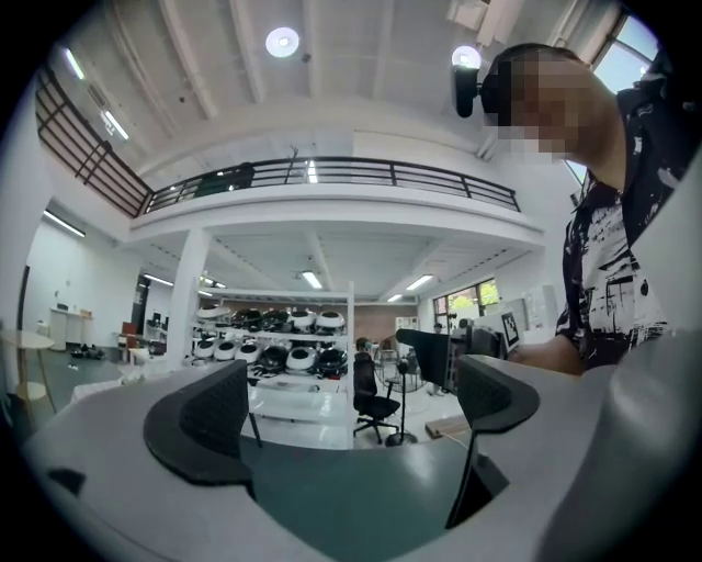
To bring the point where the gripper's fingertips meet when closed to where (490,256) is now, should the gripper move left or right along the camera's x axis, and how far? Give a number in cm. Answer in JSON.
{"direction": "right", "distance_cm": 332.3}

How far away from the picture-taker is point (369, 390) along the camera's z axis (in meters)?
2.274

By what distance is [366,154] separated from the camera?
2.844 meters

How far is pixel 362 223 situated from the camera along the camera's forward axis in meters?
1.965

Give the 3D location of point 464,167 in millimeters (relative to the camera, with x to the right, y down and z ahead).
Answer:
(2490, -2593, 2969)

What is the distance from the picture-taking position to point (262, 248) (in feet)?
10.276

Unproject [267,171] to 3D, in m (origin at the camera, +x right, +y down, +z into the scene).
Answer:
(-1.524, -1.866, 2.355)

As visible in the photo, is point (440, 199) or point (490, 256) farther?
point (490, 256)

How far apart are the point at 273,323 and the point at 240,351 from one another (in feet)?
1.680

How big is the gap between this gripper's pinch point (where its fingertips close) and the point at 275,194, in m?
2.305

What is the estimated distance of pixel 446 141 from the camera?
300.8 centimetres

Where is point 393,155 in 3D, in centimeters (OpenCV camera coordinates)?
(76.0, -254.9, 287.2)

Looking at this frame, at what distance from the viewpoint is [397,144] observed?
116.72 inches

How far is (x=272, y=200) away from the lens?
189.9 cm

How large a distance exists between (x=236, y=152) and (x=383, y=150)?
16.338 feet

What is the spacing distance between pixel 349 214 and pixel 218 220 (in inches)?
71.31

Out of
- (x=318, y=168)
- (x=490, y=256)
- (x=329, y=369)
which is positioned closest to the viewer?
(x=329, y=369)

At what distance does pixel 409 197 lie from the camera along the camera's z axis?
6.376 feet

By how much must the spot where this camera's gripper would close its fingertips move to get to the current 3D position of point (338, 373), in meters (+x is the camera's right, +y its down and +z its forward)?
(-0.195, 0.950, 1.525)

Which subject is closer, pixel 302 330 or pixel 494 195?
pixel 302 330

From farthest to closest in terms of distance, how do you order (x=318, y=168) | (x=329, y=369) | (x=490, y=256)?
(x=490, y=256) > (x=318, y=168) > (x=329, y=369)

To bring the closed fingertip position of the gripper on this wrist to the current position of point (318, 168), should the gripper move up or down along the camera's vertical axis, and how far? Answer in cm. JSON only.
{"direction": "up", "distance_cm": 187.5}

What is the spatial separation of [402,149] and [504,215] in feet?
7.879

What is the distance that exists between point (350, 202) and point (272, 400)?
2.713 m

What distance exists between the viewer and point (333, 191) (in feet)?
6.191

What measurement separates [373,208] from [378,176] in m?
0.898

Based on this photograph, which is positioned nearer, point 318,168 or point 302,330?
point 302,330
